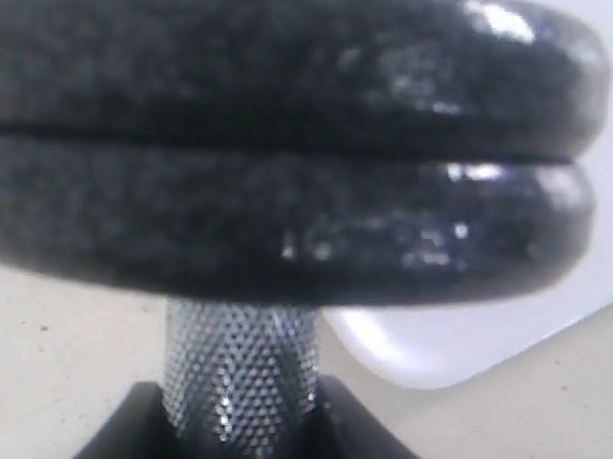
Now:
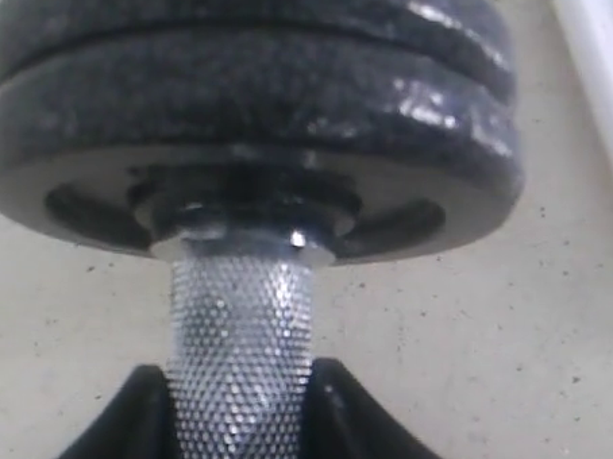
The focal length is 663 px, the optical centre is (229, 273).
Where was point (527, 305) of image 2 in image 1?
hidden
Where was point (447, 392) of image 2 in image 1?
out of view
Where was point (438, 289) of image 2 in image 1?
hidden
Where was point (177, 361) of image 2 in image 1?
moved
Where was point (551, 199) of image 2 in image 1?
hidden
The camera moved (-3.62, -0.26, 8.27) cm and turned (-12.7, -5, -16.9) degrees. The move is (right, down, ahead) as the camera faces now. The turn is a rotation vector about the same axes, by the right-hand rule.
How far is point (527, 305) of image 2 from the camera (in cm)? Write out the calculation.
Same point in image 1: hidden, so can't triangulate
Depth by eye ≈ 17.1 cm
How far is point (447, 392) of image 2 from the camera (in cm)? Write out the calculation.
Same point in image 1: out of view, so can't triangulate
Depth by eye ≈ 16.4 cm
